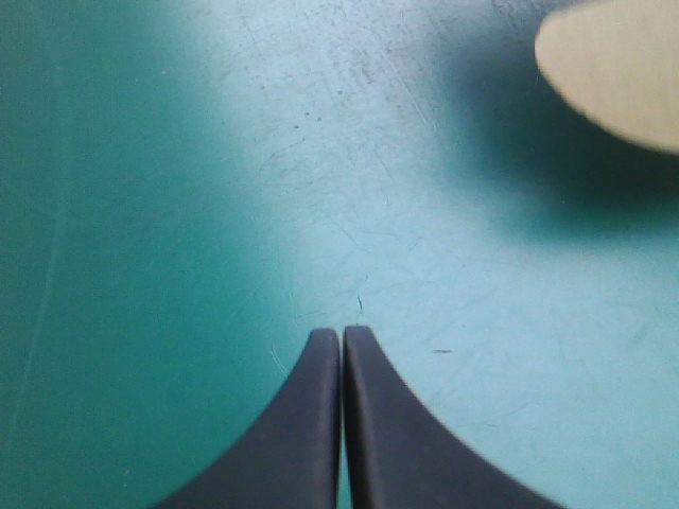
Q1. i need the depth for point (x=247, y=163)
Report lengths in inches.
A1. Roughly 13.8 inches

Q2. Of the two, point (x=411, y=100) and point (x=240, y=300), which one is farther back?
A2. Point (x=411, y=100)

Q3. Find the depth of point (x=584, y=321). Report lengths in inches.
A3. Roughly 10.9 inches

